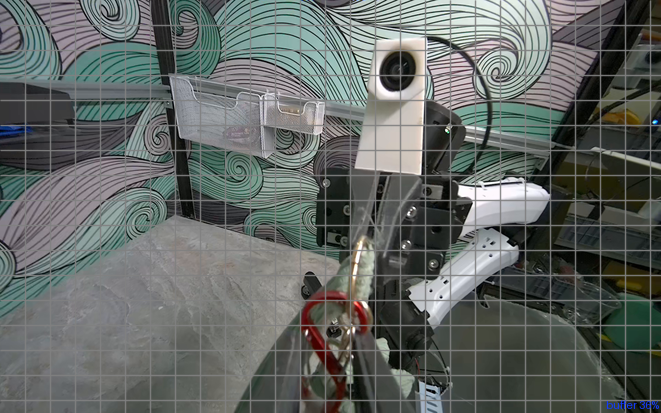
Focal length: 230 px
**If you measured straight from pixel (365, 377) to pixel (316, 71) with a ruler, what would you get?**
64.6cm

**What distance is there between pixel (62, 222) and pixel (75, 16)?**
41.4cm

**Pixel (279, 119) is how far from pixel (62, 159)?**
48.1cm

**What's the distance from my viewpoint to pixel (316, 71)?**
58.9cm

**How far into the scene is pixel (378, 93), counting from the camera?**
14.8cm

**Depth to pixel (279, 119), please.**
57.9cm

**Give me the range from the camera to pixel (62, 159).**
50.9cm

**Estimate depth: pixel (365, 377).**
6.8cm

